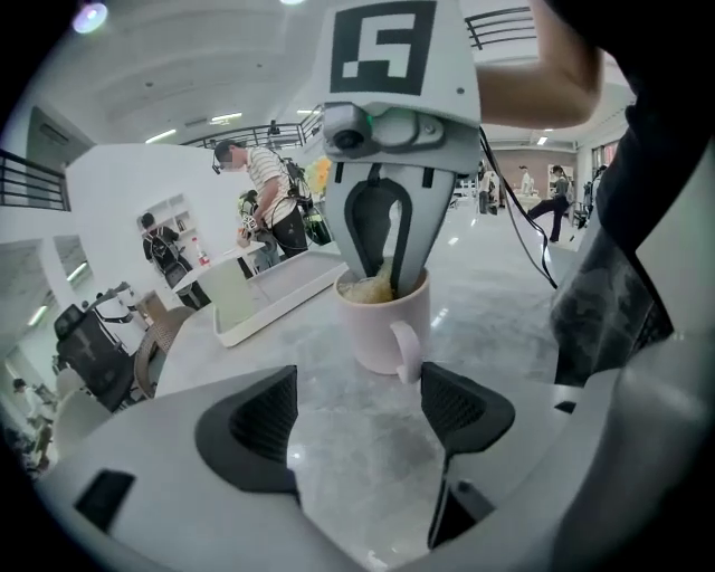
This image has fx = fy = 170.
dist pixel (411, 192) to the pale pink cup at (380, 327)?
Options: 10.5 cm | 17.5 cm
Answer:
10.5 cm
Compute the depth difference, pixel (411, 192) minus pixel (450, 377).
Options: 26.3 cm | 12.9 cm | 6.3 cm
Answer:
6.3 cm
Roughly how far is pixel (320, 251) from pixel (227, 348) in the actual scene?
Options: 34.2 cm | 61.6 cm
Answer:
34.2 cm
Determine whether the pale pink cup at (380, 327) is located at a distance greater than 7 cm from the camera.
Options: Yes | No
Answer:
Yes
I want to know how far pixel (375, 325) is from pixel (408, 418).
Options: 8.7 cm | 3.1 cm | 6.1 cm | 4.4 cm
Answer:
8.7 cm
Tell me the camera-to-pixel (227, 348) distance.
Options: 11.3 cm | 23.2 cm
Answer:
23.2 cm
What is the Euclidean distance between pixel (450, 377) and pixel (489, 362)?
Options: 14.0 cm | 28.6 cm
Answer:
14.0 cm
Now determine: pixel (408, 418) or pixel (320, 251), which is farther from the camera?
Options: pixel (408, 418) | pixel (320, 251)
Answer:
pixel (320, 251)
